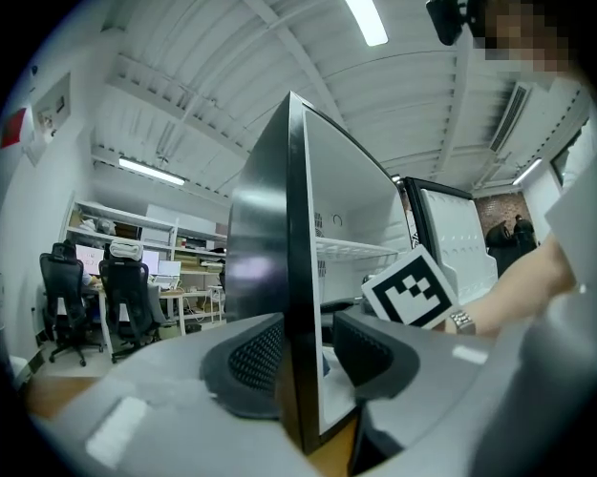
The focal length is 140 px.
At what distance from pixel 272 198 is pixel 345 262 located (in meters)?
0.402

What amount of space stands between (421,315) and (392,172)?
3508mm

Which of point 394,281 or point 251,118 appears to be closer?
point 394,281

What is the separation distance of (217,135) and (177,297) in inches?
90.85

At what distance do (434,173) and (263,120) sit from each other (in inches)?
142.30

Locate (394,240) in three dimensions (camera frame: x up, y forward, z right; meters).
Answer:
(-0.006, 0.378, 0.282)

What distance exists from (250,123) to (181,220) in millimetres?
3007

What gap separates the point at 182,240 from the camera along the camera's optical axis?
2612 millimetres

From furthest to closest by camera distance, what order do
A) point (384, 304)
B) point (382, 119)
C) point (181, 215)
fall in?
point (181, 215) → point (382, 119) → point (384, 304)

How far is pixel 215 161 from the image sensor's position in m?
2.322

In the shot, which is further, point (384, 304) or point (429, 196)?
point (429, 196)

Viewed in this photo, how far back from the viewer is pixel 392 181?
363 mm

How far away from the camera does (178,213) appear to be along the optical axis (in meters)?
3.128

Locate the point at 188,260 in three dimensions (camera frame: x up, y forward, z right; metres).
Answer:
(-0.453, 2.579, -2.265)

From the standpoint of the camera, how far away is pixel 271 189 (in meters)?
0.140

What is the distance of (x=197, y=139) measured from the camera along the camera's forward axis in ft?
5.862

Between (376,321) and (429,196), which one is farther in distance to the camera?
(429,196)

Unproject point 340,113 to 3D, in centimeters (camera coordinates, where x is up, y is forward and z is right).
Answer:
(169.2, 153.7, 54.3)

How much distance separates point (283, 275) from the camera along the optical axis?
0.113m

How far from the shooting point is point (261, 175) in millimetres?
162

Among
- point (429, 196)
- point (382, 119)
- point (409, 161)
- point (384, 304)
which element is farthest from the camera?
point (409, 161)

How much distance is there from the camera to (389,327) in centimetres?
5.9

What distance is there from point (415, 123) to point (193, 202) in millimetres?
4811
